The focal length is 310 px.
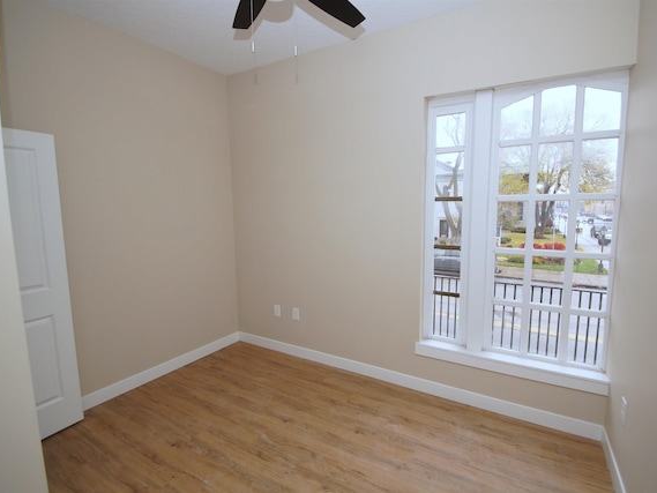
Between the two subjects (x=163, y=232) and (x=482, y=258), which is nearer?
(x=482, y=258)

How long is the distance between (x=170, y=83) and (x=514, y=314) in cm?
354

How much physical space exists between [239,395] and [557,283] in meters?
2.58

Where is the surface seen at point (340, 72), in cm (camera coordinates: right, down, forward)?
(11, -151, 267)

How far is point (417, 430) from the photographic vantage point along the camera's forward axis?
210cm

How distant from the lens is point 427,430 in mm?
2093

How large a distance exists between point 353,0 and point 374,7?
16 cm

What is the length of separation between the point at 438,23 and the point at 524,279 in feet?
6.47

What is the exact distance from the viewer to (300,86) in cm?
289

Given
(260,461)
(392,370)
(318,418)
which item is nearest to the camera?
(260,461)

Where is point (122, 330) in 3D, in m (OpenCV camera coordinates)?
(-1.72, 0.71, 2.69)

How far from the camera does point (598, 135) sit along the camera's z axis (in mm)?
1864

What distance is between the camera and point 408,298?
8.34ft

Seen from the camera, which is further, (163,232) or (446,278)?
(163,232)

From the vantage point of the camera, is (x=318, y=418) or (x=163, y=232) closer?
(x=318, y=418)

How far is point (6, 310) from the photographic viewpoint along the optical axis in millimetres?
1093

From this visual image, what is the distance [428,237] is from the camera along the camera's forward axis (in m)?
2.50

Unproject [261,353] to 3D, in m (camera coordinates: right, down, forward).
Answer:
(-0.70, 1.15, 3.34)

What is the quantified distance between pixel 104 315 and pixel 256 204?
1638 mm

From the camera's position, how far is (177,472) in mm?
1850

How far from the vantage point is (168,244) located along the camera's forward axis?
2980 mm

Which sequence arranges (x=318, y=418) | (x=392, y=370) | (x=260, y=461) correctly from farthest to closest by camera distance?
(x=392, y=370), (x=318, y=418), (x=260, y=461)

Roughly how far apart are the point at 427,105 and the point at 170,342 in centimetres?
313
